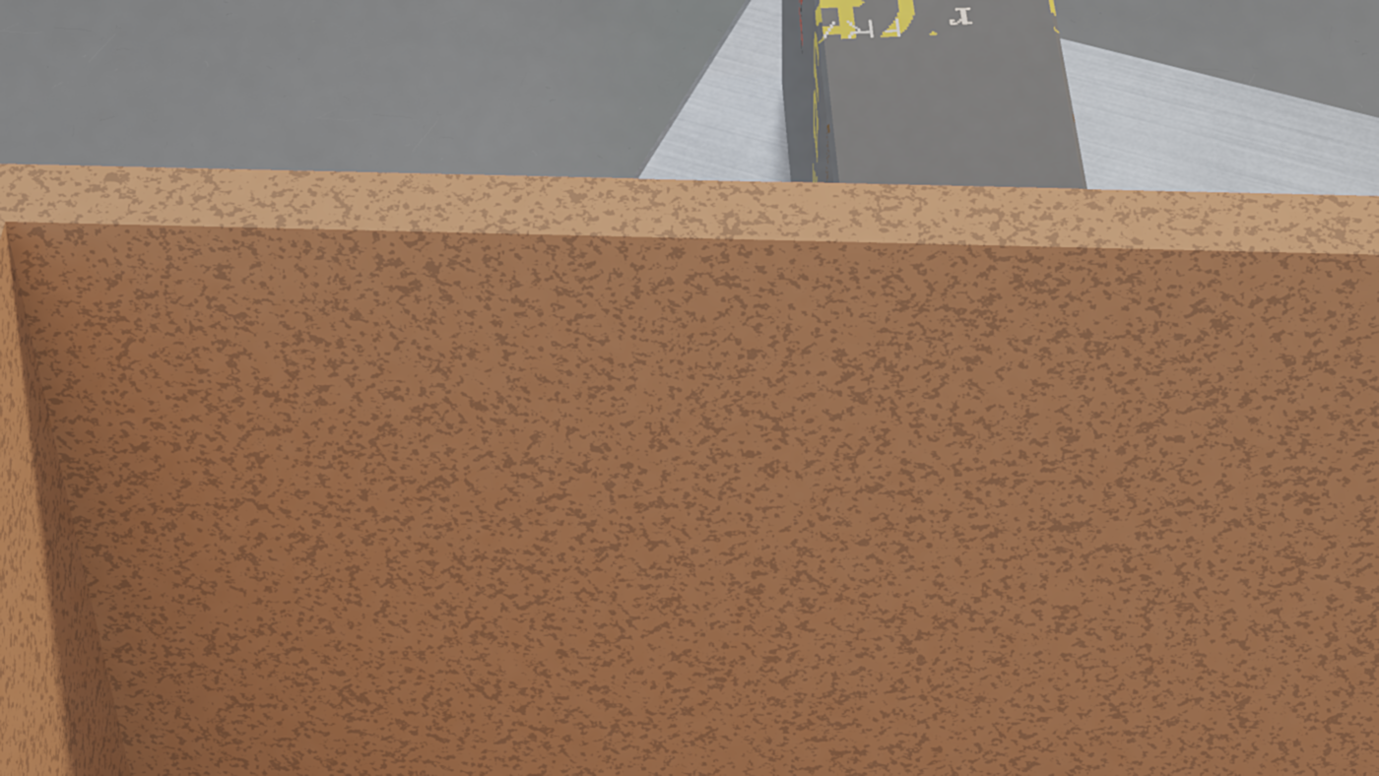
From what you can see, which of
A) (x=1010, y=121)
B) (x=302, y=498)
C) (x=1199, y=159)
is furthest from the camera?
(x=1199, y=159)

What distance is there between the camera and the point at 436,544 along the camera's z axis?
16.44 inches

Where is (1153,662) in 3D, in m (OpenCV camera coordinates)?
(0.059, 0.035, 0.426)

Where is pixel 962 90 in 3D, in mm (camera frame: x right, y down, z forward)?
(42, -45, 513)

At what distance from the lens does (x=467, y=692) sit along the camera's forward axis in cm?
43.8

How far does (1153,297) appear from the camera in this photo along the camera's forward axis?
38.0 cm

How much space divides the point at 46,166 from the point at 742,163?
0.27m

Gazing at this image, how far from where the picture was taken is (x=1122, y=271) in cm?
37.7

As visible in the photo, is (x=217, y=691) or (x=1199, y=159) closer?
(x=217, y=691)

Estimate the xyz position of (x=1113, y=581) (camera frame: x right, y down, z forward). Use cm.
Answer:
(5.2, 2.4, 41.6)

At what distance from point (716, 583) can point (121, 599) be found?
3.00 inches

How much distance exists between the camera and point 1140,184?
2.074 feet

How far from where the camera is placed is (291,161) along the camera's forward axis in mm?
1795

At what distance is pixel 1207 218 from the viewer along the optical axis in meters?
0.38

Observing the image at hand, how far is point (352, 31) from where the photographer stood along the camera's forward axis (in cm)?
186.9

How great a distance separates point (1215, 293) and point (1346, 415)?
2.6 cm

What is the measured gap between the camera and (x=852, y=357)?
1.279 feet

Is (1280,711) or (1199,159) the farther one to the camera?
(1199,159)

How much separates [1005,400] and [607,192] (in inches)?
2.09

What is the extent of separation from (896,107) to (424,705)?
0.13 m

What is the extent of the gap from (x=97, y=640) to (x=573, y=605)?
0.06m

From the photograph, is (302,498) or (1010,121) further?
(1010,121)

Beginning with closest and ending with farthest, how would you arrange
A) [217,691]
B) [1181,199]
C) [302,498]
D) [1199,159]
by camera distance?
1. [1181,199]
2. [302,498]
3. [217,691]
4. [1199,159]
